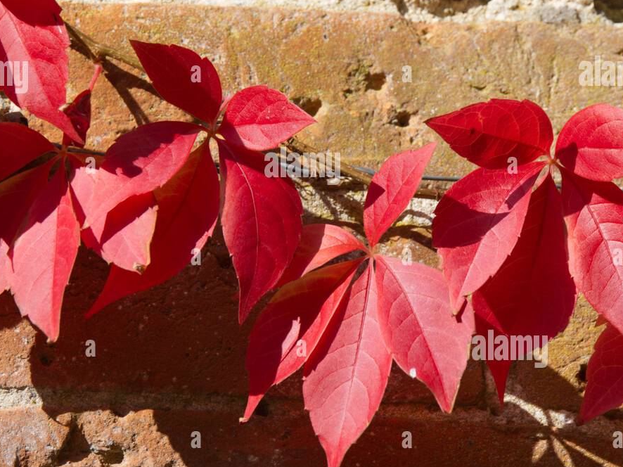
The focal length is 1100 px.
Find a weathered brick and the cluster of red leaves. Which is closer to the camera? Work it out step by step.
Weathered brick: at (380, 64), depth ≈ 40.7 cm
Cluster of red leaves: at (358, 320), depth ≈ 35.0 cm
Comparison: 35.0 < 40.7
Closer: cluster of red leaves
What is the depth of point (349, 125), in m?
0.402
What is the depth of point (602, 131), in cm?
34.1
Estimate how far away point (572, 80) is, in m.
0.412
